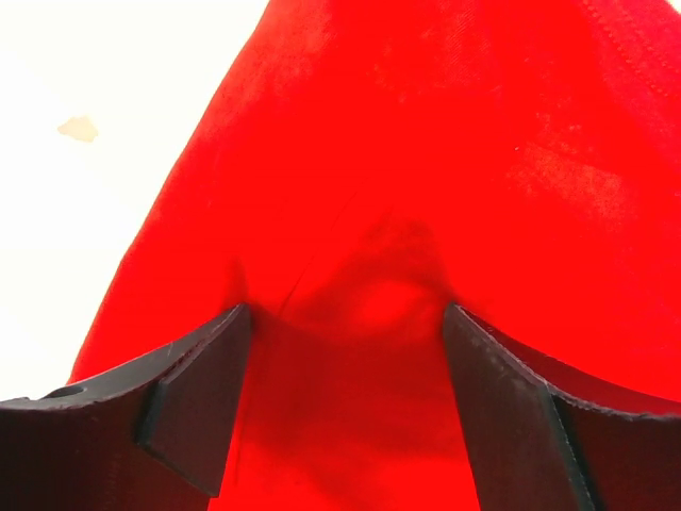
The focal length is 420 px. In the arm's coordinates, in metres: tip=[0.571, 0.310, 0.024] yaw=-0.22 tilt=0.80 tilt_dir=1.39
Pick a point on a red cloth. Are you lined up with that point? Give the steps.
Red cloth: pixel (391, 160)
Spot straight below the gripper: (345, 312)
Offset right in the picture ≈ 0.016 m
Offset up in the picture ≈ 0.052 m
Picture right, in the arm's axes = (cos(yaw), sin(yaw)) = (cos(-0.22), sin(-0.22)) = (0.976, -0.218)
Picture up, in the arm's axes = (-sin(yaw), cos(yaw)) = (0.218, 0.976)
Move = offset right × picture right + offset up × picture up = 0.016 × (0.976, -0.218) + 0.052 × (0.218, 0.976) = (0.027, 0.047) m
New position = tip + move = (0.571, 0.310) + (0.027, 0.047) = (0.598, 0.357) m
Distance to move = √(0.027² + 0.047²) = 0.054 m
Lined up (within 0.02 m)? 0.054 ≥ 0.02, so no
